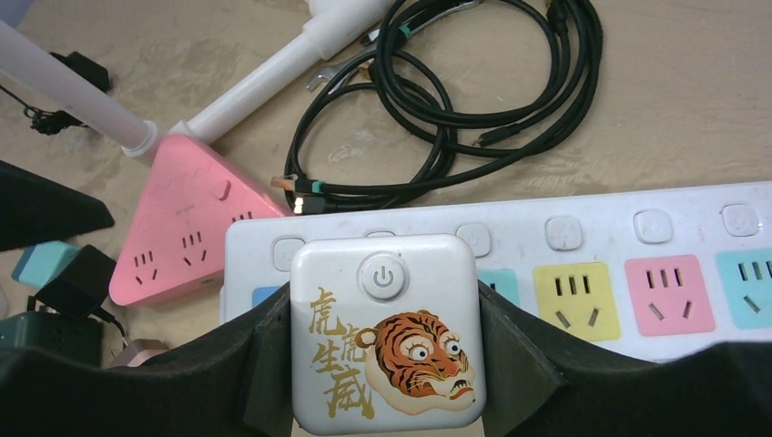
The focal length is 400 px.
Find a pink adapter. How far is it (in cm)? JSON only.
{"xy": [199, 196], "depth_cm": 28.5}
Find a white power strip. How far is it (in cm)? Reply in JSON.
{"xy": [639, 268], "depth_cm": 17.7}
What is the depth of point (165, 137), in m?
0.314
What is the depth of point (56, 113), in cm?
36.8
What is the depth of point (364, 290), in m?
0.113
